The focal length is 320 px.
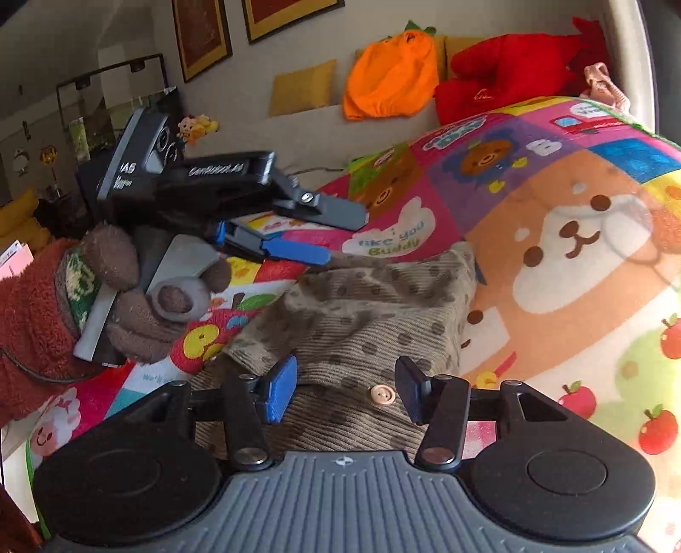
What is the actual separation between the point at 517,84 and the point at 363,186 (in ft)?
1.523

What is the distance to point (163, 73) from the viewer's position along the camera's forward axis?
1955mm

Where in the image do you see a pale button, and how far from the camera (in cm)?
(382, 394), 16.9 cm

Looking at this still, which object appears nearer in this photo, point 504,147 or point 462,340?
point 462,340

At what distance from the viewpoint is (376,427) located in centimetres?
16.5

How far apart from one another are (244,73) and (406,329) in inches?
76.57

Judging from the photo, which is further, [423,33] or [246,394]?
[423,33]

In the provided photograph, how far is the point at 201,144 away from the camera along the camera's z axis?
179.8 centimetres

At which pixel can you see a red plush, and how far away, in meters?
(511,72), 0.562 meters

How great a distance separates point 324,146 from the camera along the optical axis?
1.183 m

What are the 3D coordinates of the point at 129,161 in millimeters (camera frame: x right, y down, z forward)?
(-137, -81, 156)

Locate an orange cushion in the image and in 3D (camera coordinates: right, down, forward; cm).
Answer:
(392, 77), at (16.4, -73.2, 91.6)

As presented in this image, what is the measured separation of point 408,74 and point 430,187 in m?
0.730

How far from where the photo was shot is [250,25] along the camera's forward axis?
4.189 ft

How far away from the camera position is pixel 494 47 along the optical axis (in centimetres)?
59.6

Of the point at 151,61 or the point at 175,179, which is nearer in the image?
the point at 175,179

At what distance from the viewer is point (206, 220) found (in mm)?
181

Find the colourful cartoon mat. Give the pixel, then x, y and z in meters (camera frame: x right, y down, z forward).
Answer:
[553, 238], at (0.188, -0.045, 0.239)

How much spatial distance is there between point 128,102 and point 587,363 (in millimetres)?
3043

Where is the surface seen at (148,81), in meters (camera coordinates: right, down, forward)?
(-1.708, -1.805, 1.927)

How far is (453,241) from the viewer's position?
357 mm
